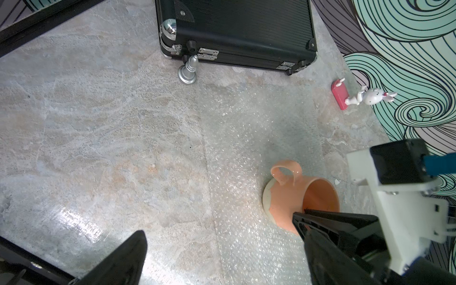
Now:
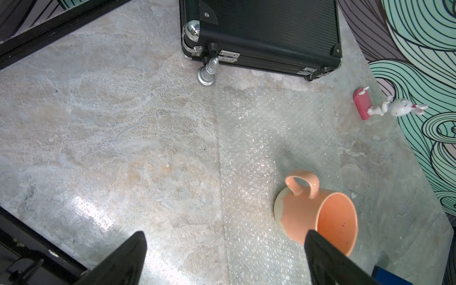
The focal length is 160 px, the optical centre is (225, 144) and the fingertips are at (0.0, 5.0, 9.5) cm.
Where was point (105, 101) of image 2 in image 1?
[83, 105]
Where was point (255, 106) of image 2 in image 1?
[238, 102]
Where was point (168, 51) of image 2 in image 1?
[147, 51]
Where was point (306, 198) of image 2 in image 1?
[290, 186]
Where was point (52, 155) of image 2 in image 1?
[28, 163]
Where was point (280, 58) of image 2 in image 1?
[259, 54]
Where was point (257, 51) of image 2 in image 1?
[236, 48]
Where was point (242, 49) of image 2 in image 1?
[220, 46]
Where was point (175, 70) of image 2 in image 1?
[155, 69]
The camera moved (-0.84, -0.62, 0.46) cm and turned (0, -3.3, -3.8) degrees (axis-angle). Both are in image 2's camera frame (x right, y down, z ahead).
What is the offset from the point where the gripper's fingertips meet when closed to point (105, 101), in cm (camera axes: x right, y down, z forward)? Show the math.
In image 1: (83, 105)
Lens distortion: small
Corrected for the turn = (83, 105) rotated by (0, 3.3, 3.8) degrees = (101, 98)
Shift in x = 101 - 105 = -4 px, too small to triangulate
Depth ≈ 21.5 cm
Right of the camera ≈ -16.2 cm
Down from the camera ≈ -5.4 cm
Offset = (right, down, depth) - fingertips = (-16.2, -5.4, 21.5) - (0.0, 5.0, 9.5) = (-16.2, -10.4, 12.0) cm
If I closed now, would that point be between the fingertips? no
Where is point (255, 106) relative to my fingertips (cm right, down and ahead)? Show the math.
In image 1: (238, 102)
Lens distortion: small
Corrected for the turn = (238, 102) rotated by (0, 3.3, 3.8) degrees = (250, 103)
Shift in x = 250 - 255 = -5 px, too small to triangulate
Depth ≈ 29.5 cm
Right of the camera ≈ 5.7 cm
Down from the camera ≈ -6.5 cm
Offset = (right, down, depth) - fingertips = (5.7, -6.5, 29.5) - (0.0, 5.0, 9.5) = (5.7, -11.5, 20.0) cm
If I closed now, would that point be between the fingertips? no
